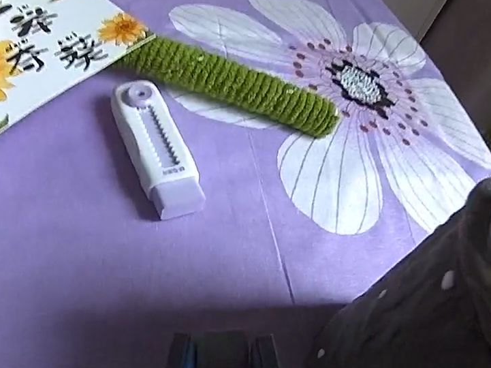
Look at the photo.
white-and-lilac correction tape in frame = Yes
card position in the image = column 37, row 56
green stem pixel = column 241, row 83
